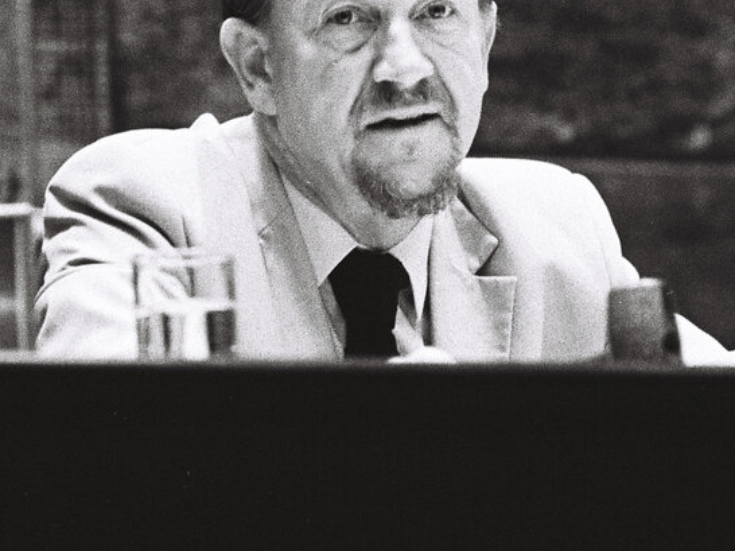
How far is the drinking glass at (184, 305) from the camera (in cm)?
304.1
